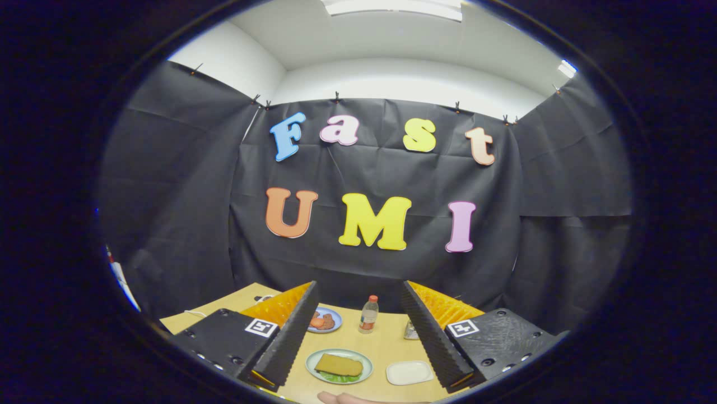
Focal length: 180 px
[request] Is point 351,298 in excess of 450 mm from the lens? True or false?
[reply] true
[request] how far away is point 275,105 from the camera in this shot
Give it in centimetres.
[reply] Somewhere near 101.7 cm.
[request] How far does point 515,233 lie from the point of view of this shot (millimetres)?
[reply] The depth is 727 mm.
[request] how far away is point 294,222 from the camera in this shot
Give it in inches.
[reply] The depth is 37.2 in.
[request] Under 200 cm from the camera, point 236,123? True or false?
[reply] true
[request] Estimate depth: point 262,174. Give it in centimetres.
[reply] 96.6 cm or so.
